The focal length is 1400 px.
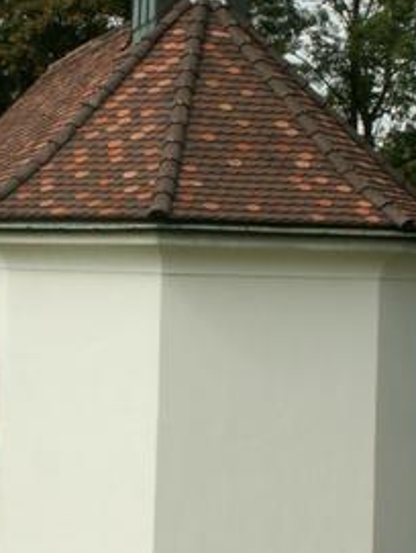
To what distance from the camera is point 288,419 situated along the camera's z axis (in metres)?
11.9

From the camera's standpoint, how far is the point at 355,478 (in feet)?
39.6

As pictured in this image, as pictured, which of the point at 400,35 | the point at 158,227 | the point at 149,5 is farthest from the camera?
the point at 400,35

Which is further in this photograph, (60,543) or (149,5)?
(149,5)

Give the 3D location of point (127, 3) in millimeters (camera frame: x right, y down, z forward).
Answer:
(-1483, -5046, 25645)

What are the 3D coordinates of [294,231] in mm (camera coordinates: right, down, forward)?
(709, -370, 11551)

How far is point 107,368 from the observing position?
11846 mm

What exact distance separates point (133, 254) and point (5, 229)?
1.25 meters

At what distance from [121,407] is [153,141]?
2.36 meters

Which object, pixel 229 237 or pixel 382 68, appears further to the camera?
pixel 382 68

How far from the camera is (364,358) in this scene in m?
12.1

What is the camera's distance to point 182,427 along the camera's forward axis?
11.6m

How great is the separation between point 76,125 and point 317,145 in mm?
2214

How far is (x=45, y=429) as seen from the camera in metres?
12.1

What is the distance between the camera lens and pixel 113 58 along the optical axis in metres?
15.9

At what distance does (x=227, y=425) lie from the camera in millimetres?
11735

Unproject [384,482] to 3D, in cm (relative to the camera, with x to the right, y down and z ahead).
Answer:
(152, 178, 1229)

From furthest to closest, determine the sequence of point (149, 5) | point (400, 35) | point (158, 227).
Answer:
point (400, 35) → point (149, 5) → point (158, 227)

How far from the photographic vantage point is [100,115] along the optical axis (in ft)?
42.5

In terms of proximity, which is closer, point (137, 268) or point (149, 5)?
point (137, 268)

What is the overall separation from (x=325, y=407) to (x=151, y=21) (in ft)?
16.2

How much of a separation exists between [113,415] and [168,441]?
557mm

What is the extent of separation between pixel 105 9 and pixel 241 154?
13.7m
